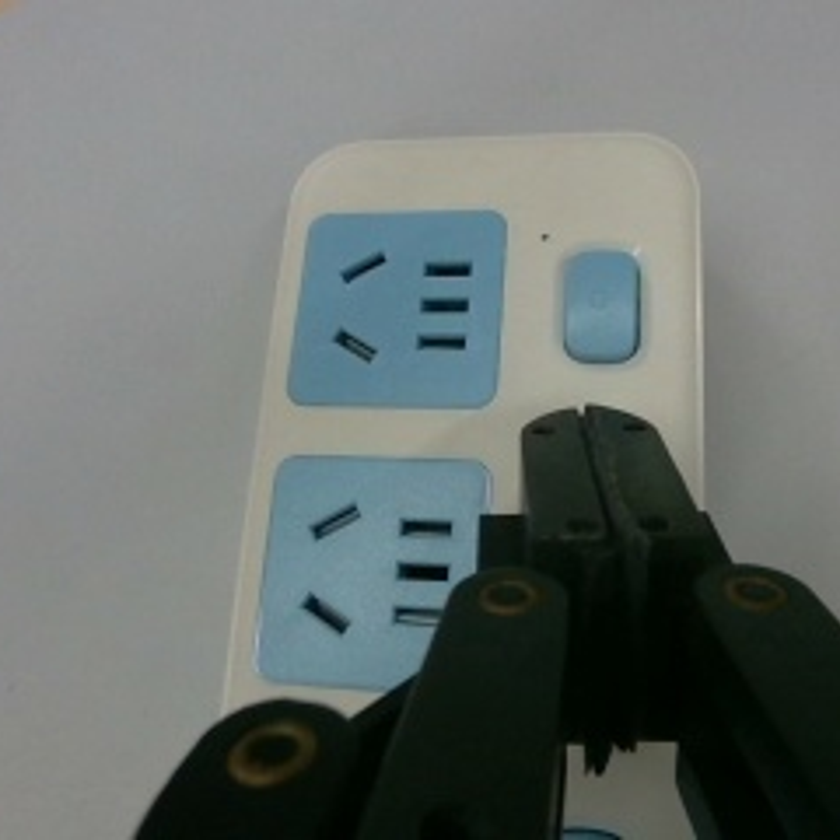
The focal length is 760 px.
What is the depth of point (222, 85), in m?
0.177
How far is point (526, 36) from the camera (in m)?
0.170
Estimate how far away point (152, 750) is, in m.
0.140
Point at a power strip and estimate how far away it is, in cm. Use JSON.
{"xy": [488, 292], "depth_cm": 12.1}
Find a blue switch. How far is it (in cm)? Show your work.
Pixel: (600, 271)
Opposite edges: (602, 250), (602, 362)
Span in pixels = 362 − 250 = 112 px
Actual span ≈ 1.8 cm
Distance = focal length × actual span / span in pixels = 760 × 1.8 / 112 = 12.2 cm
